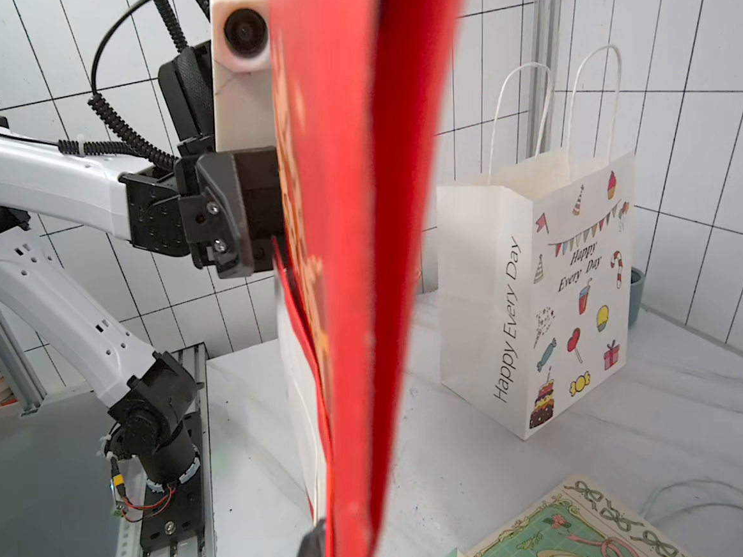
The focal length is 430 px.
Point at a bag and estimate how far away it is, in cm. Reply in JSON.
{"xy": [534, 223], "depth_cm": 40.2}
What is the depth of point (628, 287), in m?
0.539
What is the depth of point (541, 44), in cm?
75.0
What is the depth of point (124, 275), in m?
0.733
